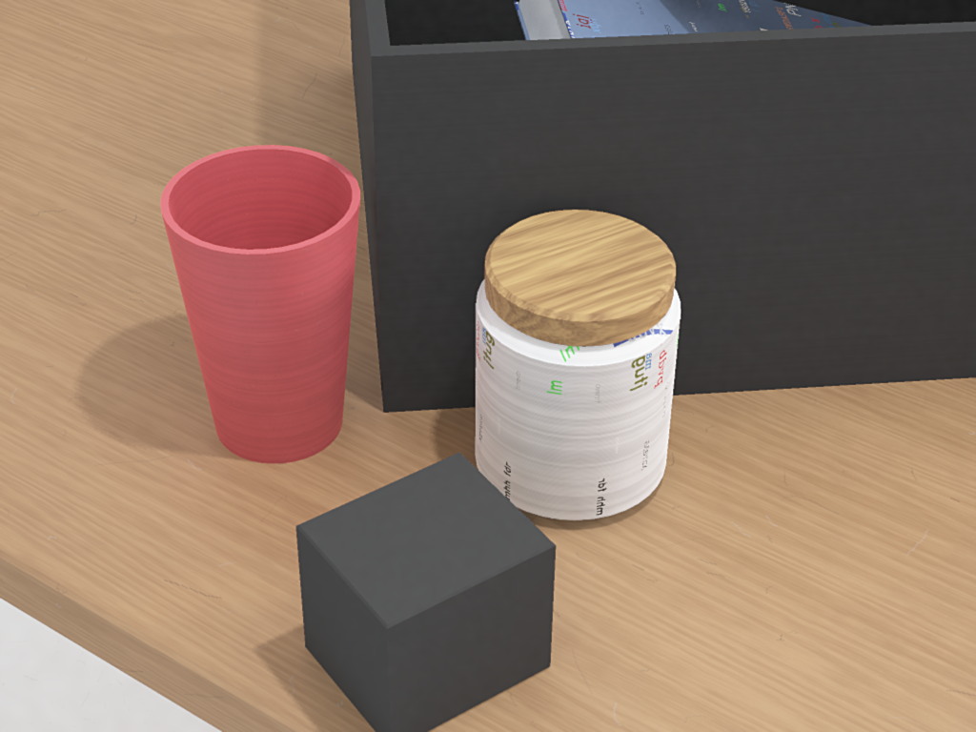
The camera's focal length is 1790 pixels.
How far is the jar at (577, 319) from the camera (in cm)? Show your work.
Real span ~ 12.1 cm
Edge pixels: (572, 520), (581, 210)
Span in pixels = sqrt((581 - 572)**2 + (520 - 210)**2) = 310 px
Distance from the camera = focal length * real span / span in pixels = 1790 * 12.1 / 310 = 69.9 cm
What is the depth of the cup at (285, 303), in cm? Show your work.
Real span ~ 12.8 cm
Edge pixels: (247, 146), (322, 450)
Span in pixels = sqrt((322 - 247)**2 + (450 - 146)**2) = 313 px
Distance from the camera = focal length * real span / span in pixels = 1790 * 12.8 / 313 = 73.2 cm
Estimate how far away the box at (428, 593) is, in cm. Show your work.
Real span ~ 8.4 cm
Edge pixels: (381, 487), (478, 703)
Span in pixels = sqrt((478 - 381)**2 + (703 - 487)**2) = 237 px
Distance from the camera = focal length * real span / span in pixels = 1790 * 8.4 / 237 = 63.4 cm
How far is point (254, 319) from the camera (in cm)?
67.8
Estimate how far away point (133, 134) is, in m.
0.94
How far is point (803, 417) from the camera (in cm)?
76.1
